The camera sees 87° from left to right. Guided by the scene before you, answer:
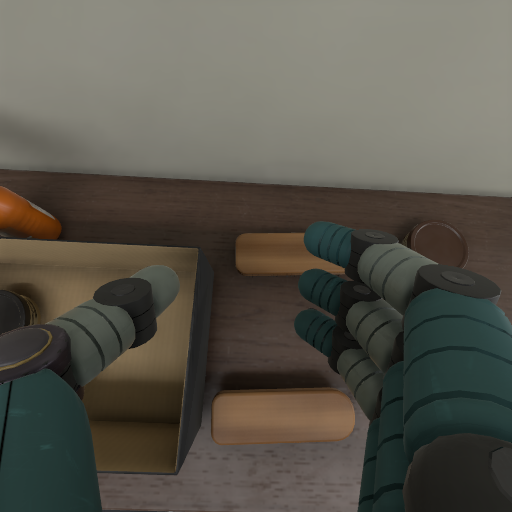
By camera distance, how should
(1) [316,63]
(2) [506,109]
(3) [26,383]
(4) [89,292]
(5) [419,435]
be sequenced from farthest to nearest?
(4) [89,292] → (2) [506,109] → (1) [316,63] → (3) [26,383] → (5) [419,435]

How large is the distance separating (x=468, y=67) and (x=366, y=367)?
262 mm

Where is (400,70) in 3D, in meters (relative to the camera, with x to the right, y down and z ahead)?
(0.125, -0.160, 0.234)

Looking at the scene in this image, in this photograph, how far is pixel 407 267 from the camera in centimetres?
12.3

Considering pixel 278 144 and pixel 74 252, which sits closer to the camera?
pixel 74 252

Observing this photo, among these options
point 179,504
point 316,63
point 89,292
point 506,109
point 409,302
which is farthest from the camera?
point 89,292

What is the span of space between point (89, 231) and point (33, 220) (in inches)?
2.58

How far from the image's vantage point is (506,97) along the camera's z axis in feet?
0.838

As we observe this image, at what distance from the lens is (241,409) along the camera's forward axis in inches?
11.67

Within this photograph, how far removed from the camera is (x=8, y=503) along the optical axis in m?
0.064

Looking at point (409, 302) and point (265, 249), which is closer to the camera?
point (409, 302)

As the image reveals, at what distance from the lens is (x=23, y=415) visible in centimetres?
8.4

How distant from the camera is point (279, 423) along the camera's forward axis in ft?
0.965

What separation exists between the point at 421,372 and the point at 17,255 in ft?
1.354

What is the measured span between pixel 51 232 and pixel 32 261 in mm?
43

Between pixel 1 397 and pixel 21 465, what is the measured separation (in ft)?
0.096

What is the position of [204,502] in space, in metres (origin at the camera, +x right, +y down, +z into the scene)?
(-0.058, 0.279, 0.306)

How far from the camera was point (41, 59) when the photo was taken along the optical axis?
238 millimetres

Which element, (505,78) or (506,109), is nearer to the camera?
(505,78)

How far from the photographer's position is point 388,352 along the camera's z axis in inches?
5.23

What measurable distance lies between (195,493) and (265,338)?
0.615 ft

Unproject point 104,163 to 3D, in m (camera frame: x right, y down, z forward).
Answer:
(-0.217, -0.133, 0.388)

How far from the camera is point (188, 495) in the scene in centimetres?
30.7
